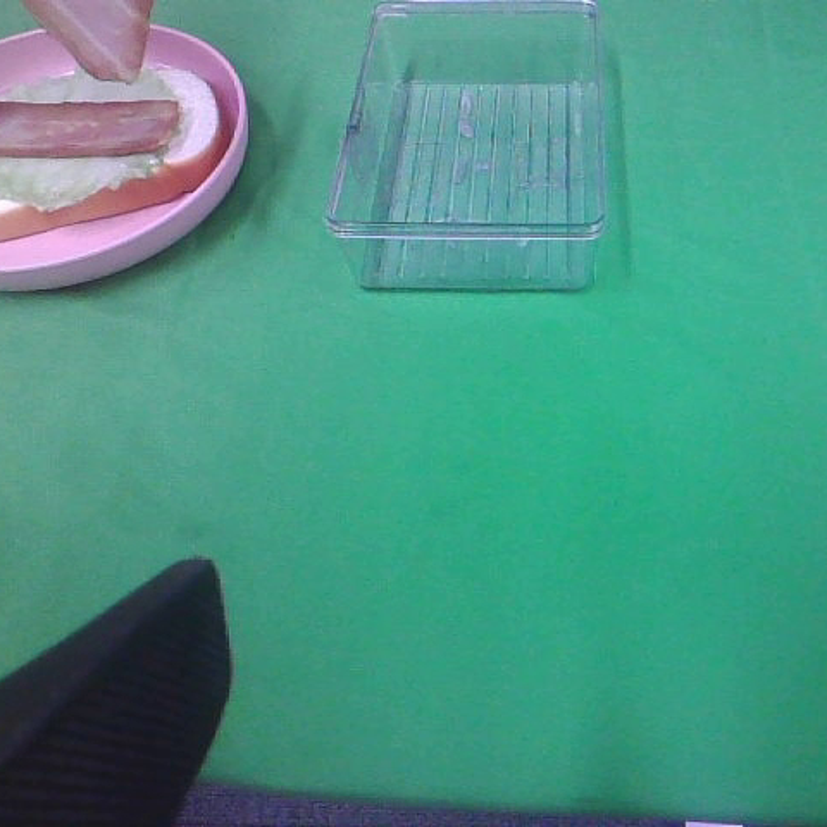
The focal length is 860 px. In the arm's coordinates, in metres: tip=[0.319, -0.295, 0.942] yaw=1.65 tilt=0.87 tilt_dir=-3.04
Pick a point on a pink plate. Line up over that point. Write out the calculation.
Pink plate: pixel (87, 250)
Where the gripper would land: (525, 762)
Offset right in the image ≈ -0.214 m
Offset up in the image ≈ 0.231 m
Image right, in the arm's axes = (cos(yaw), sin(yaw)) = (cos(1.65), sin(1.65)) = (-0.079, 0.997)
Image up, in the arm's axes = (-sin(yaw), cos(yaw)) = (-0.997, -0.079)
Move = offset right * image right + offset up * image up = -0.214 * (-0.079, 0.997) + 0.231 * (-0.997, -0.079) = (-0.213, -0.232) m
Goal = tip + move = (0.319, -0.295) + (-0.213, -0.232) = (0.106, -0.527) m
Length of the move = sqrt((-0.213)^2 + (-0.232)^2) = 0.315 m
Lined up before moving (within 0.02 m)? 0.315 >= 0.02, so no
